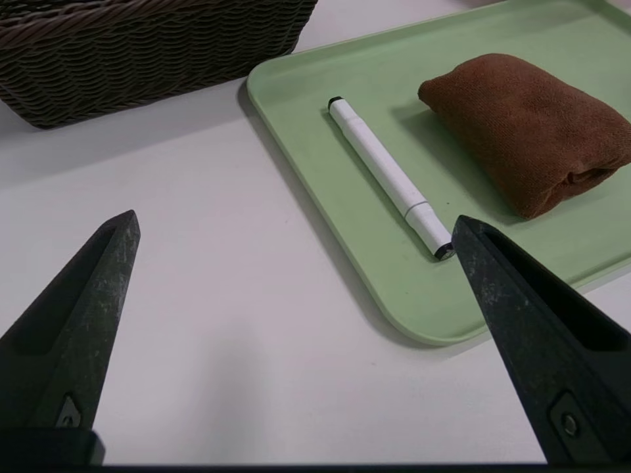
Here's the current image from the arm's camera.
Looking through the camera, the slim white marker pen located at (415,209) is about 10.6 inches away.
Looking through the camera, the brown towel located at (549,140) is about 10.1 inches away.
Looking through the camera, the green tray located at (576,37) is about 15.6 inches away.
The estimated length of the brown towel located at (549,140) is 4.6 inches.
